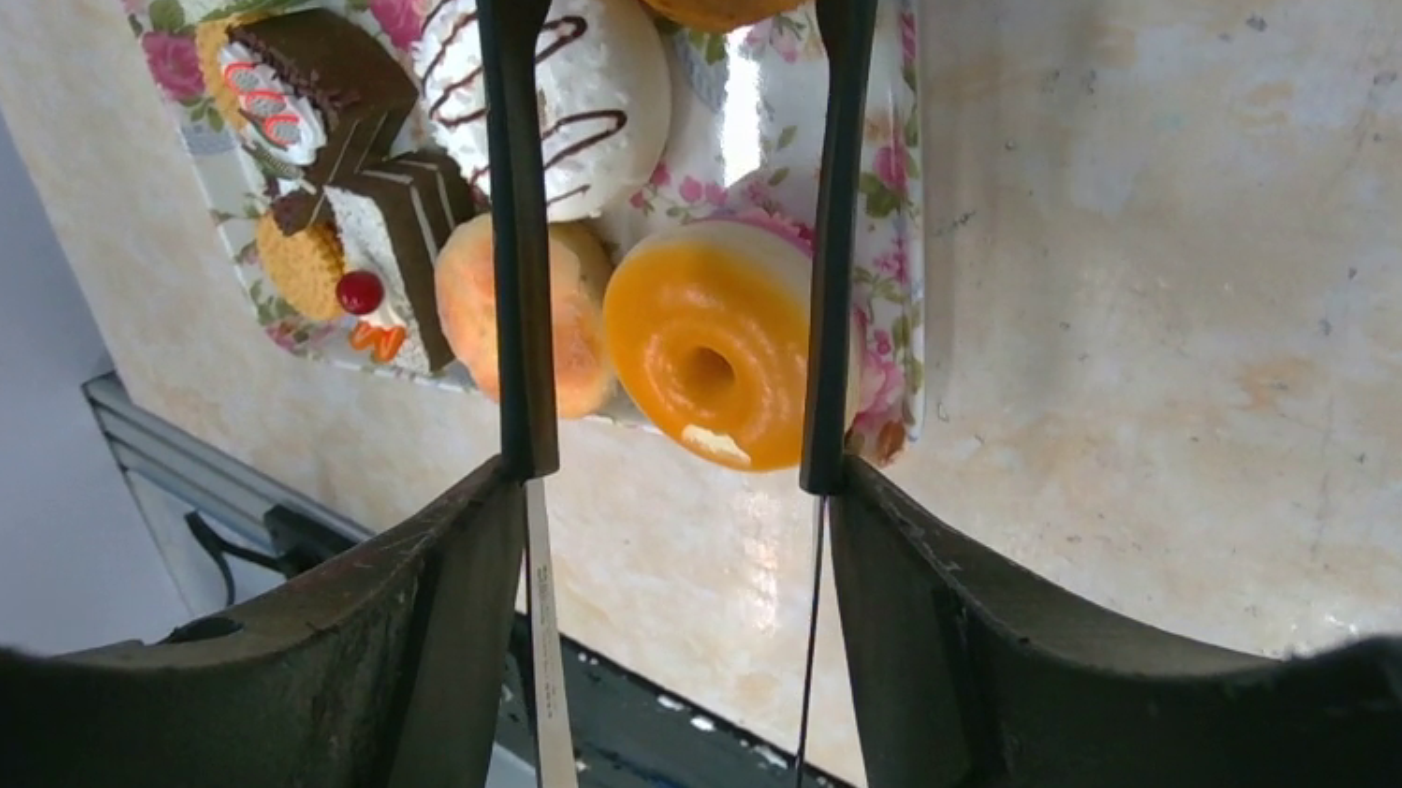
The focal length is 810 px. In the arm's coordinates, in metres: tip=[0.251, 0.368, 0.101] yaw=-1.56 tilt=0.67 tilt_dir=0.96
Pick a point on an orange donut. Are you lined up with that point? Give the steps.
Orange donut: pixel (708, 292)
Going straight down, the gripper lands at: (795, 361)
Error right in the picture ≈ -0.022 m
Error up in the picture ≈ 0.012 m
Picture right, in the arm's axes = (cos(yaw), sin(yaw)) = (cos(-1.56), sin(-1.56)) = (0.011, -1.000)
Picture up, in the arm's axes = (-sin(yaw), cos(yaw)) = (1.000, 0.011)
Move = error right · picture right + error up · picture up = -0.022 · (0.011, -1.000) + 0.012 · (1.000, 0.011) = (0.012, 0.022) m
Target = tip + move = (0.251, 0.368) + (0.012, 0.022) = (0.263, 0.390) m
Length of the move = √(0.012² + 0.022²) = 0.025 m
Lined up (within 0.02 m)? 0.025 ≥ 0.02, so no
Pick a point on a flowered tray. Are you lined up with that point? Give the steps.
Flowered tray: pixel (751, 70)
Going straight down, the gripper lands at: (795, 361)
Error right in the picture ≈ -0.030 m
Error up in the picture ≈ 0.056 m
Picture right, in the arm's axes = (cos(yaw), sin(yaw)) = (cos(-1.56), sin(-1.56)) = (0.011, -1.000)
Picture up, in the arm's axes = (-sin(yaw), cos(yaw)) = (1.000, 0.011)
Move = error right · picture right + error up · picture up = -0.030 · (0.011, -1.000) + 0.056 · (1.000, 0.011) = (0.056, 0.031) m
Target = tip + move = (0.251, 0.368) + (0.056, 0.031) = (0.307, 0.399) m
Length of the move = √(0.056² + 0.031²) = 0.064 m
Lined up (within 0.02 m)? 0.064 ≥ 0.02, so no
